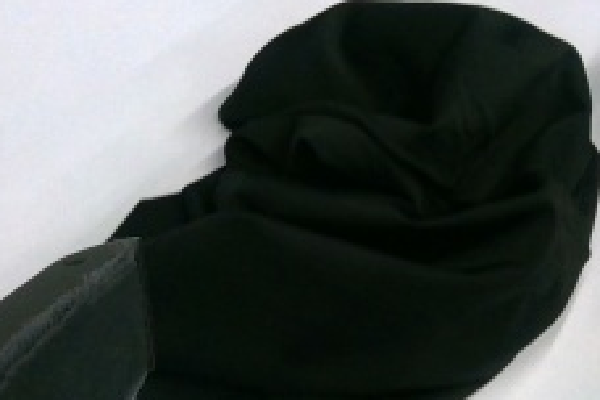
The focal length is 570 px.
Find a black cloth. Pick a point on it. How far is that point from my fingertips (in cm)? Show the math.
Where the fingertips would meet: at (427, 259), depth ~ 11.4 cm
Black cloth: at (364, 261), depth ~ 20.2 cm
Ahead = object depth - fingertip depth = 20.2 - 11.4 = 8.8 cm
Right of the fingertips ~ -1.5 cm
Down from the fingertips ~ 0.7 cm
Distance = sqrt(ahead**2 + right**2 + down**2) = sqrt(8.8**2 + (-1.5)**2 + 0.7**2) = 9.0 cm
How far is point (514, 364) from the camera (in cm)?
26.6
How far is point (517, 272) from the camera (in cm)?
20.9
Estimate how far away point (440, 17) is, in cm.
23.7
